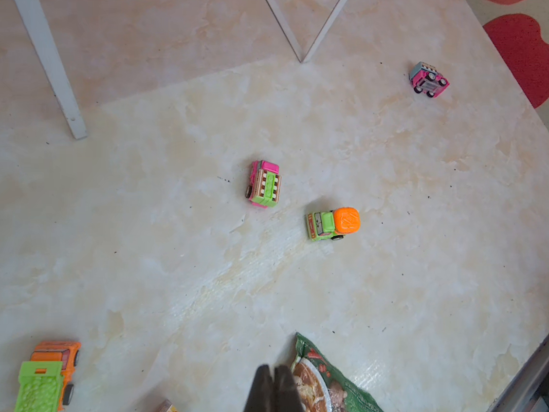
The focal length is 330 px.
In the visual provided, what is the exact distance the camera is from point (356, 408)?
0.312m

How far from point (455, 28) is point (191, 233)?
57.8 cm

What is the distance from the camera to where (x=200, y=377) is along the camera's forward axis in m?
0.291

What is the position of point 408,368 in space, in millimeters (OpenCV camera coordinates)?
(145, 164, 363)

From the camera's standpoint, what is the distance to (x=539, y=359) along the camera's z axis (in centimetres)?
43.1

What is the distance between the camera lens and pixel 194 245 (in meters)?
0.320

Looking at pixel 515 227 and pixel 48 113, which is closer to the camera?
pixel 48 113

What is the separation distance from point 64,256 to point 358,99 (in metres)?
0.383

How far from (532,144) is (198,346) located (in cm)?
61.1

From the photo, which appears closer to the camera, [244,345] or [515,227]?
[244,345]

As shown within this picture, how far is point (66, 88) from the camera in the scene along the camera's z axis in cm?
24.3

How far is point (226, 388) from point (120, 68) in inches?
12.39

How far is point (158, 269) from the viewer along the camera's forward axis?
0.992 ft

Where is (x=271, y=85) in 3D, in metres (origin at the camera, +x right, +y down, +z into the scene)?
(-0.004, -0.140, 0.403)

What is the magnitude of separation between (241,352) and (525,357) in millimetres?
372

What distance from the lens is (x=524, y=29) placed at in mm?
612

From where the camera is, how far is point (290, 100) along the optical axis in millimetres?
407

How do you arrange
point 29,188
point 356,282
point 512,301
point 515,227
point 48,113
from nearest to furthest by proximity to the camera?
1. point 29,188
2. point 48,113
3. point 356,282
4. point 512,301
5. point 515,227

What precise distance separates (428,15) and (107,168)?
1.860ft

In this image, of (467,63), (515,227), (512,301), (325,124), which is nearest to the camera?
(325,124)

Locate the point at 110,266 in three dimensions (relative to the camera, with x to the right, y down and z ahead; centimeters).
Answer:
(-14.5, 4.9, 29.0)

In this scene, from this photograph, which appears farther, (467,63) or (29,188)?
(467,63)

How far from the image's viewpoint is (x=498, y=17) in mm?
638
